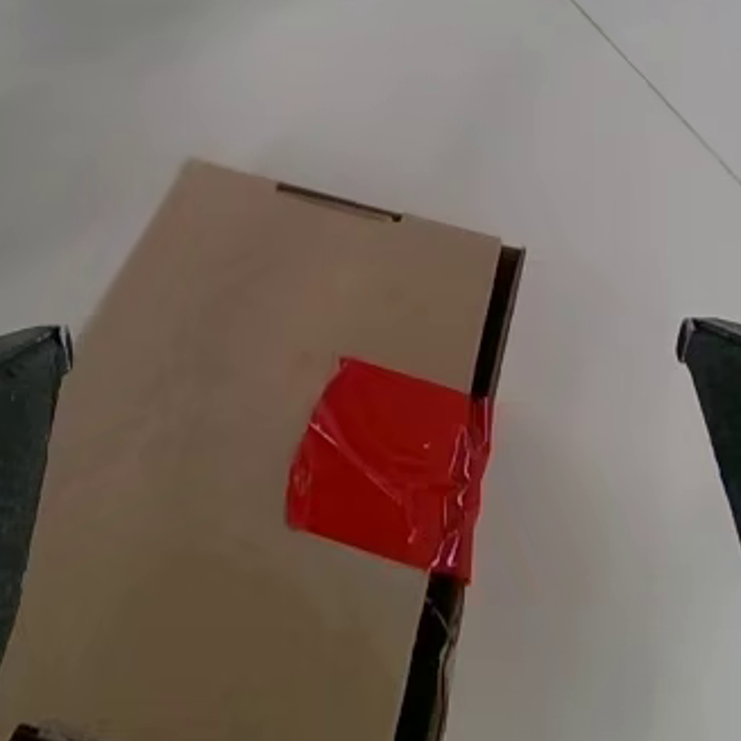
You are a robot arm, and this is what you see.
Q1. How wide is the tape where the fingers would close on it? Round it. If it isn't there, say 'skip'.
A1. around 4 cm

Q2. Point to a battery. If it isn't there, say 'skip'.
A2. skip

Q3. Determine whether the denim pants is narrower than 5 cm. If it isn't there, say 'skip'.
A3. skip

